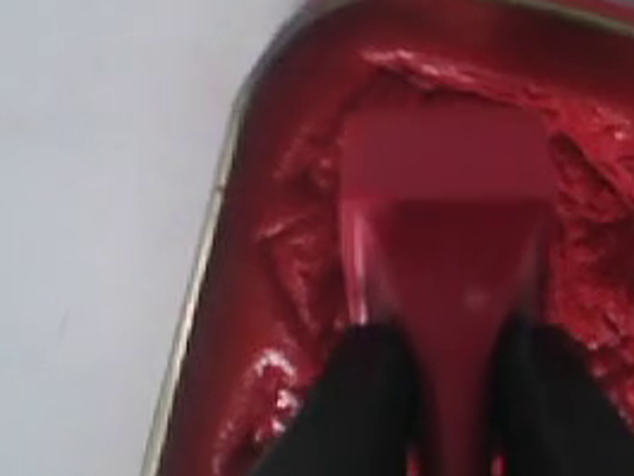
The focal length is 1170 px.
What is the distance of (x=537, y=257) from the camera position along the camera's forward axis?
0.363 ft

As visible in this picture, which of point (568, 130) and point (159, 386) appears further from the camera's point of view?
point (159, 386)

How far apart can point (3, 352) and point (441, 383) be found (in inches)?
4.19

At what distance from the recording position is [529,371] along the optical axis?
0.104m

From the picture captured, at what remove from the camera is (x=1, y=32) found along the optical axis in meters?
0.177

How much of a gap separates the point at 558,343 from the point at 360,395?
0.022 metres

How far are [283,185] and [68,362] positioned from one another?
51mm

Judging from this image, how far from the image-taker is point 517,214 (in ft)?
0.359

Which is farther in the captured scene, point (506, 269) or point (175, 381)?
point (175, 381)

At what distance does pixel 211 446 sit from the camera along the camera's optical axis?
184 millimetres

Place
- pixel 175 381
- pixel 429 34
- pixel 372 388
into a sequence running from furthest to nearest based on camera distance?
pixel 175 381 → pixel 429 34 → pixel 372 388

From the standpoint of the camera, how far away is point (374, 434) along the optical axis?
9.5 centimetres

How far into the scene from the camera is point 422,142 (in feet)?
0.395

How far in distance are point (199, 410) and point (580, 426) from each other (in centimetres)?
9.5

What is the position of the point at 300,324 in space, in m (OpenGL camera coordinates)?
(-0.002, -0.012, -0.176)

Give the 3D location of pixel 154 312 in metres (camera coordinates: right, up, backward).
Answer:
(-0.025, -0.011, -0.190)

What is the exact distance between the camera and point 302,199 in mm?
169

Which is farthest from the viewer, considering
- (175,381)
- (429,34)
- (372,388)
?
(175,381)

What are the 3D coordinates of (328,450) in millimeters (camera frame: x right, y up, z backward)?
(1, -16, -93)

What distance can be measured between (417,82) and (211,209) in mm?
37

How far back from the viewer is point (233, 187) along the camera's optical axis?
6.65 inches
